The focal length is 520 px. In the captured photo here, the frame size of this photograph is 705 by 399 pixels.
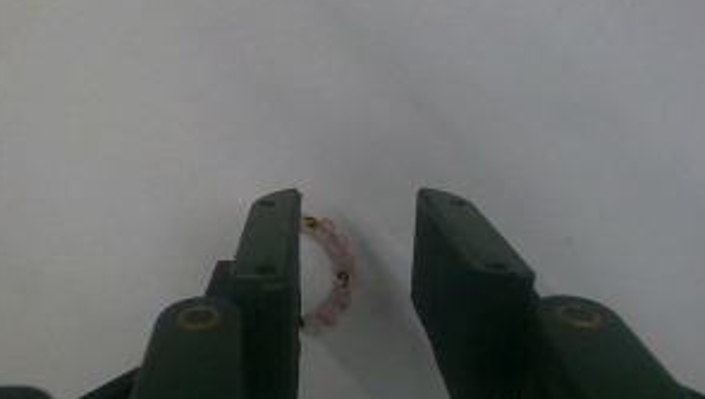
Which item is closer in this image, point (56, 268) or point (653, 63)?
point (56, 268)

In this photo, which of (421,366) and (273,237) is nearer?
(273,237)

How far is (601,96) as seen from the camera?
0.136 meters

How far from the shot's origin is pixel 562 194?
0.130 m

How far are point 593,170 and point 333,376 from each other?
0.262 feet

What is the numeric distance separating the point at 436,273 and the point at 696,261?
0.081 meters

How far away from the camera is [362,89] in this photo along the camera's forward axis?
0.422 feet

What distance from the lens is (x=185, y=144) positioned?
0.120m

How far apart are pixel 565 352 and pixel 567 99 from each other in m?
0.088

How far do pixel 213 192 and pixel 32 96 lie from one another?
50 millimetres

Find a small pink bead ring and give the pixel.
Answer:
[330, 271]

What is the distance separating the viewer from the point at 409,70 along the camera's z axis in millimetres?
131

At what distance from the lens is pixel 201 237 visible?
11.7 cm

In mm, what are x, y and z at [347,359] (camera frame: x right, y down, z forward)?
(-1, 36, 116)

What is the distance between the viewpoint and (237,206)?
119 millimetres

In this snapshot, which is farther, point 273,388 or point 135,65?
point 135,65

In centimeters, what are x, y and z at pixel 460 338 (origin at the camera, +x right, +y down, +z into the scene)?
(1.6, 2.0, 7.8)

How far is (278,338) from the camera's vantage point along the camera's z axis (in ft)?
0.230
